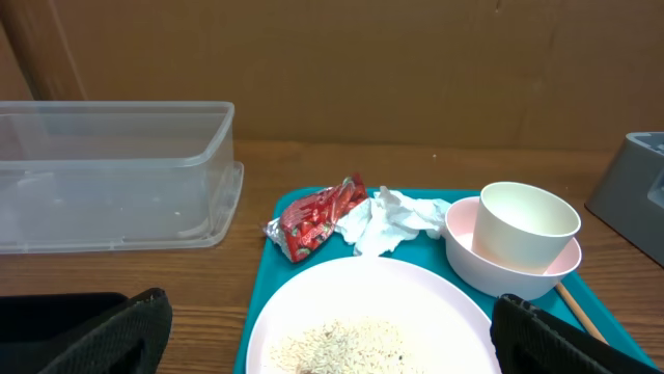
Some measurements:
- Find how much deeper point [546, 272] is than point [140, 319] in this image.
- Approximately 21.0 cm
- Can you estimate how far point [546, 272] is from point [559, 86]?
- Approximately 41.3 cm
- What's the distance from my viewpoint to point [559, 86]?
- Approximately 56.1 cm
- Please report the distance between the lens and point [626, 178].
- Approximately 39.8 cm
